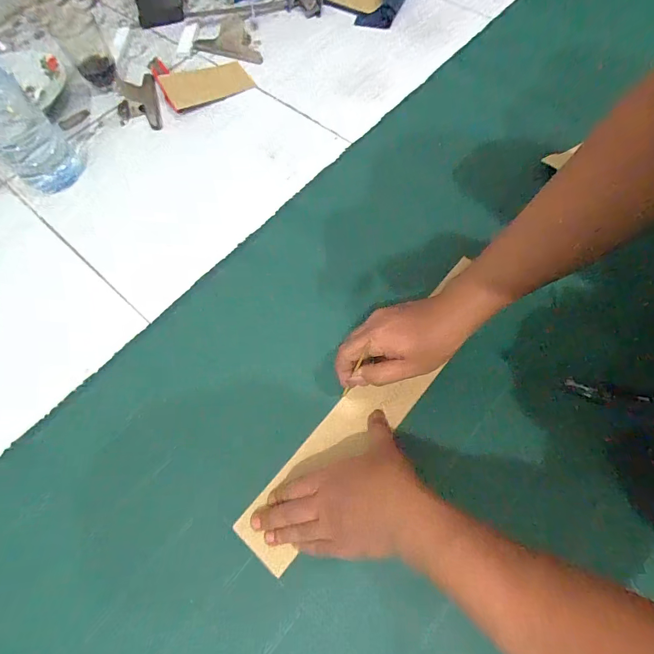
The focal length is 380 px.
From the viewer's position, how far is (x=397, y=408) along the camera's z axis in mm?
416

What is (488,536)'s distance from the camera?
25.9cm

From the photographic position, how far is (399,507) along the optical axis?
292 millimetres

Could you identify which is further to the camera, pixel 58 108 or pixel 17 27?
pixel 17 27

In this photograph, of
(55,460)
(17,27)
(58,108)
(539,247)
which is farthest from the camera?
(17,27)

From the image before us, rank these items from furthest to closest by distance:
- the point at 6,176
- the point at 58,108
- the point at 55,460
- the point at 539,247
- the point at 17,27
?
the point at 17,27 > the point at 58,108 > the point at 6,176 > the point at 55,460 > the point at 539,247

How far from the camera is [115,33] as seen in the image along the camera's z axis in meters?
0.702

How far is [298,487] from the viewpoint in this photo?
1.174 ft

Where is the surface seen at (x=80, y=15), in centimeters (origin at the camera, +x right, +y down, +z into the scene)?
(-50.0, -63.2, 76.7)

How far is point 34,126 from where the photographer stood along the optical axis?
1.671ft

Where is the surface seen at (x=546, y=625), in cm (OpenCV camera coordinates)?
(12.3, 16.7, 21.2)

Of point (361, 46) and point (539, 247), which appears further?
point (361, 46)

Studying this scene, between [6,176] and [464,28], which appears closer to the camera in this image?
[6,176]

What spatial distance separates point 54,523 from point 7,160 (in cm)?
46.2

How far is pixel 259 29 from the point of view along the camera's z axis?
69.0cm

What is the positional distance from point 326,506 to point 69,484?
0.275 metres

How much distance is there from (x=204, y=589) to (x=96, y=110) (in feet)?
2.398

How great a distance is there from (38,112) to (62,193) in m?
0.108

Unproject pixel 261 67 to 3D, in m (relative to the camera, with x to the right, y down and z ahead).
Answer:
(-0.117, -0.461, 0.673)

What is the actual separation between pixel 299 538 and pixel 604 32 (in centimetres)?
94.6

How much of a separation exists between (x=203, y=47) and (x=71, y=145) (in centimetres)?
29.0

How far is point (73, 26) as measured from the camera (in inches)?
30.37

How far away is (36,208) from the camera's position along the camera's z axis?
0.556 meters
